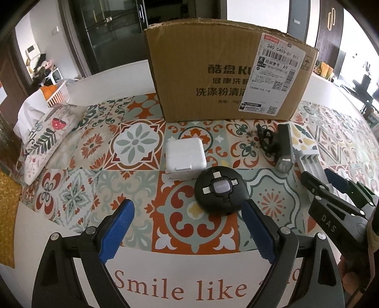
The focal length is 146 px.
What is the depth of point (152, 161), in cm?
19.6
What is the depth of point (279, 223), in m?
0.136
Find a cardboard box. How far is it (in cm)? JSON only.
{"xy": [227, 71], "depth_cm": 15.2}
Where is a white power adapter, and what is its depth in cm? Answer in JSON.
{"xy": [185, 156], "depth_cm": 16.1}
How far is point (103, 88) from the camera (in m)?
0.355
